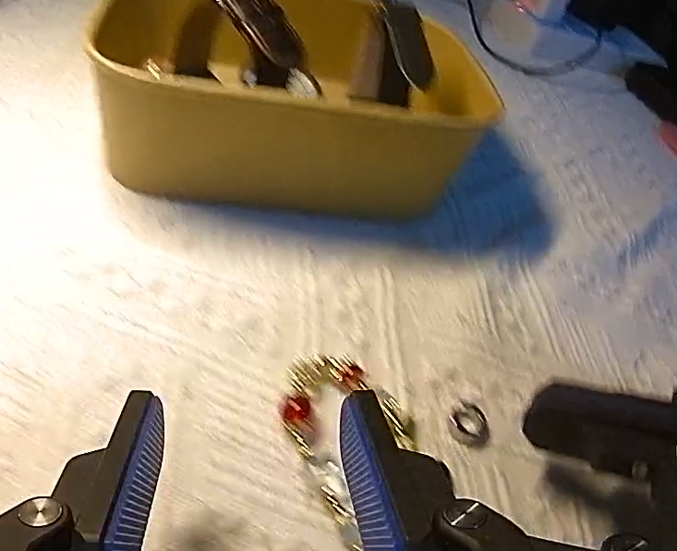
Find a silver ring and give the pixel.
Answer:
[468, 420]

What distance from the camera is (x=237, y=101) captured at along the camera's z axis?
0.174m

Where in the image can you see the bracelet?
[323,392]

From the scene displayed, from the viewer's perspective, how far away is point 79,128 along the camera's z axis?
225 millimetres

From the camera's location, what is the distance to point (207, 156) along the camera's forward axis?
19.4 centimetres

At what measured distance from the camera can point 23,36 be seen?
268 mm

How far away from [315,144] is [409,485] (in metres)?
0.132

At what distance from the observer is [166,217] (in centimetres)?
20.3

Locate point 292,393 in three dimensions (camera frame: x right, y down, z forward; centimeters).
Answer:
(-1.3, 3.5, 16.9)

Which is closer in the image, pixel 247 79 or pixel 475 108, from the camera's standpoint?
pixel 475 108

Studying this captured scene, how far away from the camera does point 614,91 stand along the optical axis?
1.414ft

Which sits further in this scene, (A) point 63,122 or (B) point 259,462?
(A) point 63,122

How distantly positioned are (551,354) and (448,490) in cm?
13.5

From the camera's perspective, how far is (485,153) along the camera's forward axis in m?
0.295

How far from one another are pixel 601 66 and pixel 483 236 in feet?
1.043

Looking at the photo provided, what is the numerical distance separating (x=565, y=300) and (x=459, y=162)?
0.250 ft

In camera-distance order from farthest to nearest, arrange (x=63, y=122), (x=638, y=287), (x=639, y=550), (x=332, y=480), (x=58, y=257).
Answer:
(x=638, y=287) > (x=63, y=122) > (x=58, y=257) > (x=332, y=480) > (x=639, y=550)

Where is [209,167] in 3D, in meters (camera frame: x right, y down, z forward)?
(-0.046, -0.039, 0.199)

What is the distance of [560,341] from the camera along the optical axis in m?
0.216
